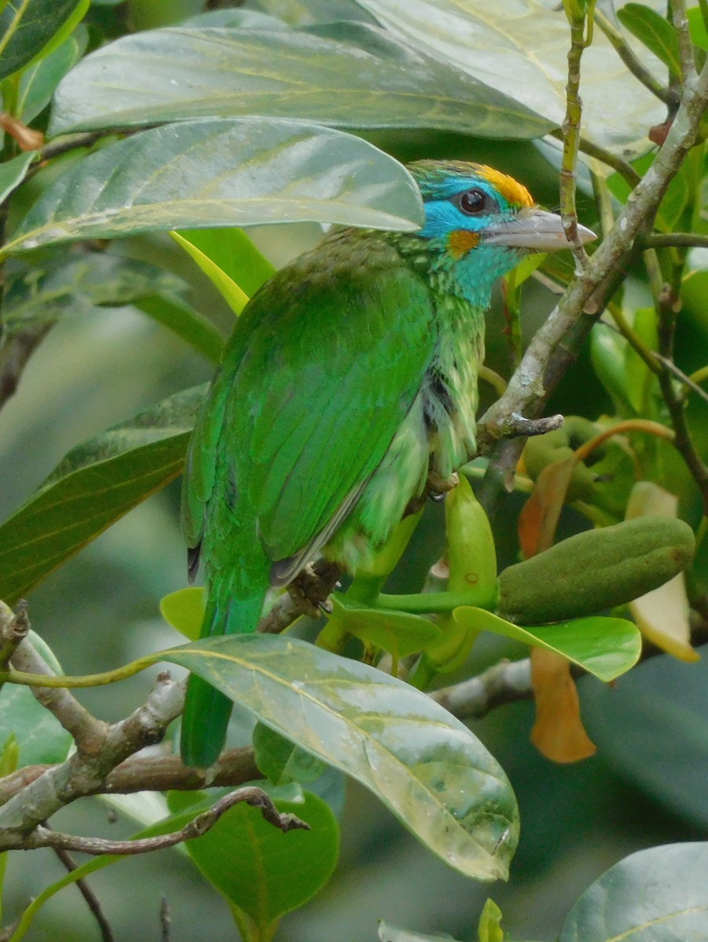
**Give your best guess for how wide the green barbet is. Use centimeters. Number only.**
8.2

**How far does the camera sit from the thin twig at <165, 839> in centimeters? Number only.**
36.7

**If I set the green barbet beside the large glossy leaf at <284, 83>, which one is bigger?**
green barbet

